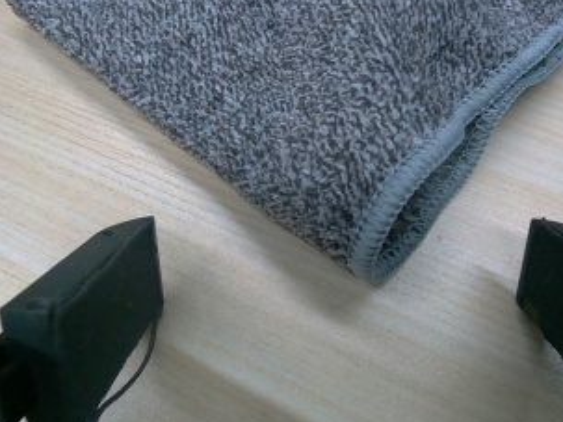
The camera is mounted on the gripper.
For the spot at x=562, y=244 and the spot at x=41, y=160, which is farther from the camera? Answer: spot at x=41, y=160
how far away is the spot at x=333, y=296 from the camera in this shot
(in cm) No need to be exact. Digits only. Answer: 10
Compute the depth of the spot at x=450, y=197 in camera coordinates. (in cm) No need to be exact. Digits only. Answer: 10
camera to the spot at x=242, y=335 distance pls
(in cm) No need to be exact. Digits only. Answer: 10
